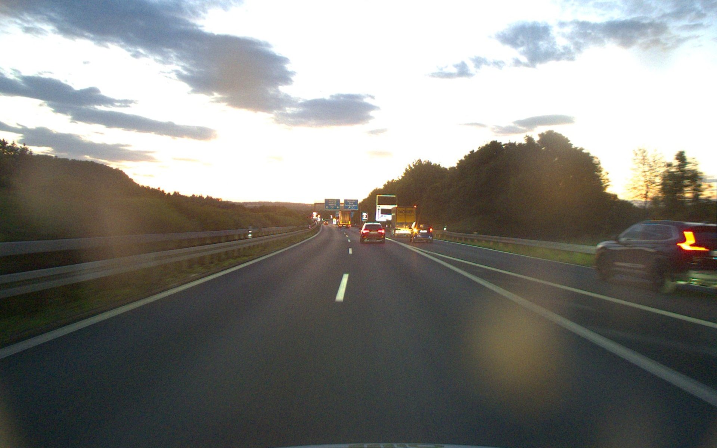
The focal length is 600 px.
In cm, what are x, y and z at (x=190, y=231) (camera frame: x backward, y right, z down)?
(-1847, -533, 31)

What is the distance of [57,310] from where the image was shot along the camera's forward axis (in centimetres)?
1020

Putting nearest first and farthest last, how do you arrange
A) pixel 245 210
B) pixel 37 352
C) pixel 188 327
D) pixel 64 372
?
pixel 64 372 < pixel 37 352 < pixel 188 327 < pixel 245 210

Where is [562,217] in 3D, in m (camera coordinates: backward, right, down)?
(-65.76, 21.63, -0.25)

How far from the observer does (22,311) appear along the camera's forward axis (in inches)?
388

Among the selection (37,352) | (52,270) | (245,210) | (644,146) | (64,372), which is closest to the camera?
(64,372)

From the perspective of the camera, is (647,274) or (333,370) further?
(647,274)

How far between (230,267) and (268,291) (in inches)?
285

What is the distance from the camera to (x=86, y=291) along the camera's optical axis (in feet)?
38.4

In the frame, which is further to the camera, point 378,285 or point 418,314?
point 378,285

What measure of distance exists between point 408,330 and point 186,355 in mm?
3179

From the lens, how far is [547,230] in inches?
2679

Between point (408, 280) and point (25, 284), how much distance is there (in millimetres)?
9444

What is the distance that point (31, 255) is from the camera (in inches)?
376

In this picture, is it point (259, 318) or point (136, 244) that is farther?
point (136, 244)

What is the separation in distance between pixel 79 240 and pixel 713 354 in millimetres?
10123

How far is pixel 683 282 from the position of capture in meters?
13.4

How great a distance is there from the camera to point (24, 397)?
5276 millimetres

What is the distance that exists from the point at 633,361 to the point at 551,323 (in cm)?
252

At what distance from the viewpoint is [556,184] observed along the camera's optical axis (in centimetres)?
7854

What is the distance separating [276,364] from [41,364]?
2543 mm

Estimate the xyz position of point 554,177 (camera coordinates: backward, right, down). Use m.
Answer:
(-73.28, 23.15, -5.03)

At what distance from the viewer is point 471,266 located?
20.9 m
